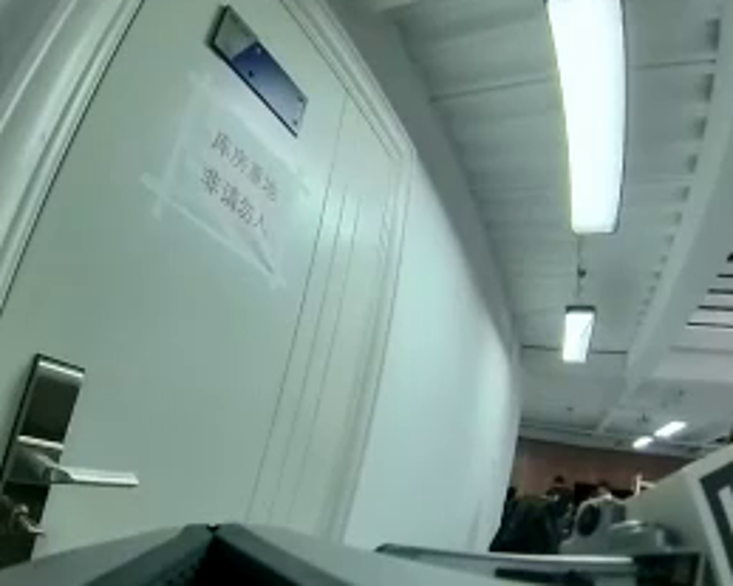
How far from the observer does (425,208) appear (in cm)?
156.3

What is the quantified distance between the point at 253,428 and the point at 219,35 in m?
0.73

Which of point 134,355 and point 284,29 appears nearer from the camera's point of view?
point 134,355

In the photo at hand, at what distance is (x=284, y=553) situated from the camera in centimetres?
8.4

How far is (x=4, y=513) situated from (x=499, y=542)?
3.11 metres

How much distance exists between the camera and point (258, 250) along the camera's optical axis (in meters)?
0.77

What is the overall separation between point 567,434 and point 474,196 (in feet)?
11.61

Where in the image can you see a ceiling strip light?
(584, 111)

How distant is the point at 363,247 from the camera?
112.9 cm

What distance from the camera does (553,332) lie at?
3.37 meters

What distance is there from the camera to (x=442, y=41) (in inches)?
56.81

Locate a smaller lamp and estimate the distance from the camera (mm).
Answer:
[578, 332], 2687 mm

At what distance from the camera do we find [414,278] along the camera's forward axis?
146.9 cm

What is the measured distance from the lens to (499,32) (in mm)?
1372

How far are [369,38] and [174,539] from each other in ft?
4.50

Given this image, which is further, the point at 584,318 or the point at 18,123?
the point at 584,318

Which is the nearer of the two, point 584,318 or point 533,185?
point 533,185

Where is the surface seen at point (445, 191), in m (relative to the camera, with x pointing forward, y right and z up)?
(1.786, 0.324, 0.401)

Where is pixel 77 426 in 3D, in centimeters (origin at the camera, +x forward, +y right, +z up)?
(44.9, -36.0, -18.0)
